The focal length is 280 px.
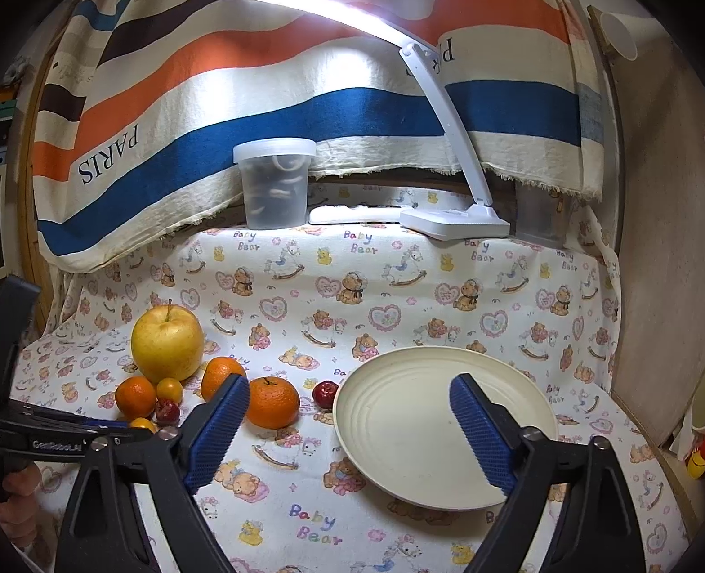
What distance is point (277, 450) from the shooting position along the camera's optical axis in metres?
0.185

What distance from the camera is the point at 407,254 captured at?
0.289 metres

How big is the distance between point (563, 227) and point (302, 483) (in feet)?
1.293

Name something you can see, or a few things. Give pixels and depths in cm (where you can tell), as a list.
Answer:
- white desk lamp [453,217]: 28.7 cm
- striped cloth [260,100]: 31.0 cm
- cream plate [440,428]: 20.4 cm
- wooden panel [656,266]
- lidded plastic tub [275,183]: 29.4 cm

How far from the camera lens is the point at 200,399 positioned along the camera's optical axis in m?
0.229

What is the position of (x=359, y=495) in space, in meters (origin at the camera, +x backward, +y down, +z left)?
(-0.149, 0.142, -0.005)

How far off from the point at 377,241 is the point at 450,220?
8.2 centimetres

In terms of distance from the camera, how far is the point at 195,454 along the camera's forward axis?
56mm

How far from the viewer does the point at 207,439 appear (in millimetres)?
64

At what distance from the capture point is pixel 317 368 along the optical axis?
0.297m

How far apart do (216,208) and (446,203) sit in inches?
12.49

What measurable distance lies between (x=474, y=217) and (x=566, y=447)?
0.295 m

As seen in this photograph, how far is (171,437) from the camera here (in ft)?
0.190

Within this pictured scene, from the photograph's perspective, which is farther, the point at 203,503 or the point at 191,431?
the point at 203,503

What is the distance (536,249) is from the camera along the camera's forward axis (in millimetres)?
277

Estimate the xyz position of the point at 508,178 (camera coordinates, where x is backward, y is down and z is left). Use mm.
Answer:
(-258, -123, -174)

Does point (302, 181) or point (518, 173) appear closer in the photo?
point (518, 173)

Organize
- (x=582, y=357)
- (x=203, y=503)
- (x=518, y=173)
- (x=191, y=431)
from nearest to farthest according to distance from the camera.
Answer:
(x=191, y=431), (x=203, y=503), (x=518, y=173), (x=582, y=357)
